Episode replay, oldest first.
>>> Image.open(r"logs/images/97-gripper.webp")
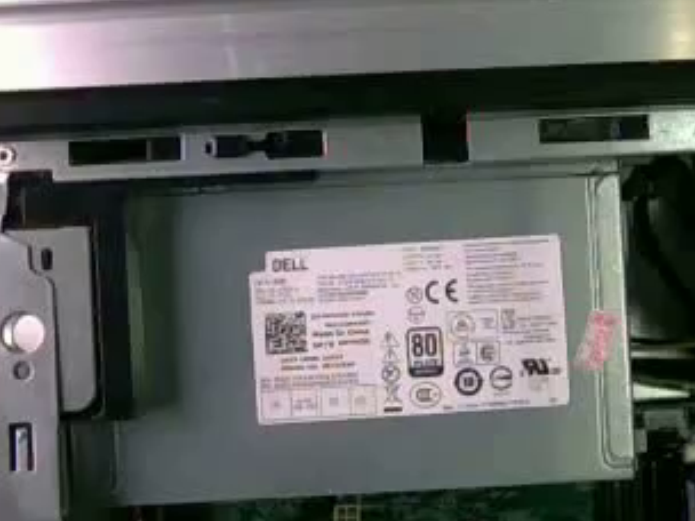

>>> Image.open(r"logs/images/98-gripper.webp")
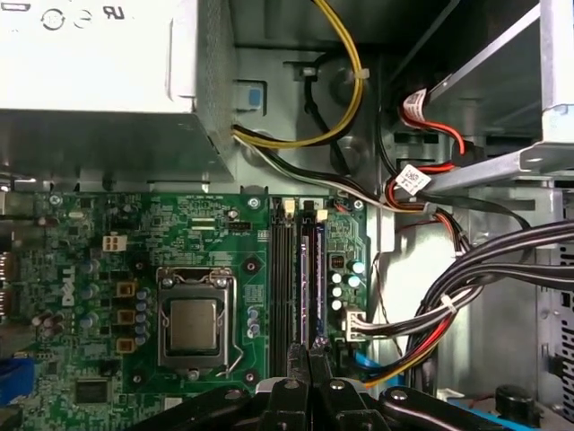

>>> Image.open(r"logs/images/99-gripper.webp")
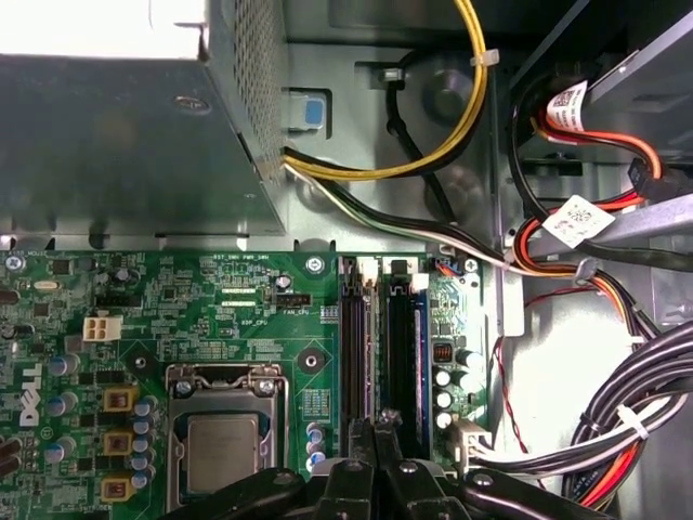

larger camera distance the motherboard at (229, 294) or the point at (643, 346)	The motherboard at (229, 294).
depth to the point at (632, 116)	16.1 cm.
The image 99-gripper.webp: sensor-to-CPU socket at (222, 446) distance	18.2 cm.
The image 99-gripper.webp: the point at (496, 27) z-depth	20.1 cm.
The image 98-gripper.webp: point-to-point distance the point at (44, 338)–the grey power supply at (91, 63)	20.9 cm.
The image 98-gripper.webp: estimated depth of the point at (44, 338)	23.3 cm.
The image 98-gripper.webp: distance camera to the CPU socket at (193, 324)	23.4 cm.
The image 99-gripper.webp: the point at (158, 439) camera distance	18.3 cm.
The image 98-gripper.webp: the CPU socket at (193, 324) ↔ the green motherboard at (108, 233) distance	8.3 cm.
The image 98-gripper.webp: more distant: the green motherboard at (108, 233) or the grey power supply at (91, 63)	The green motherboard.
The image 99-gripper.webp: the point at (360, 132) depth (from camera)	21.6 cm.
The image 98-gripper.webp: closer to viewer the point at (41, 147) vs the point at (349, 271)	The point at (41, 147).
